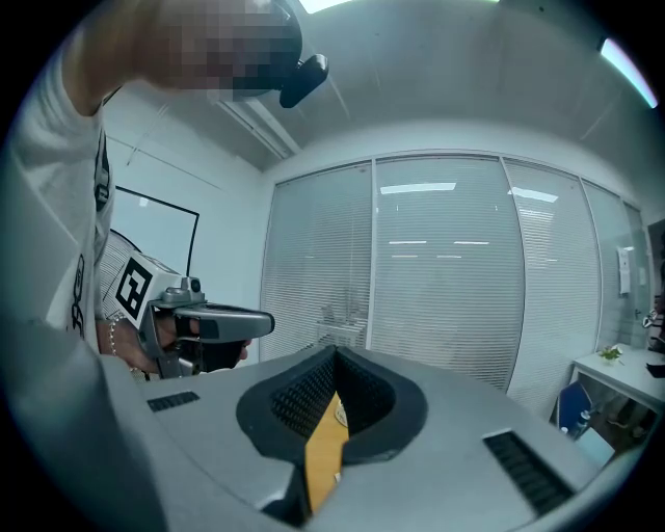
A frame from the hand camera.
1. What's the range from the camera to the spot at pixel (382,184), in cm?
I'd estimate 122.1 cm.
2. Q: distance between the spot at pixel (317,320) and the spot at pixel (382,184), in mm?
Around 1284 mm, point to point.
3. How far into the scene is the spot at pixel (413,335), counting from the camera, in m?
Looks like 0.965 m.
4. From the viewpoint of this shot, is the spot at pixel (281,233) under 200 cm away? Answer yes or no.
Yes
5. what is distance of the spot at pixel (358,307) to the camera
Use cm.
The depth is 114.8 cm.
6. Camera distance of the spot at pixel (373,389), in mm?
About 68 mm from the camera.
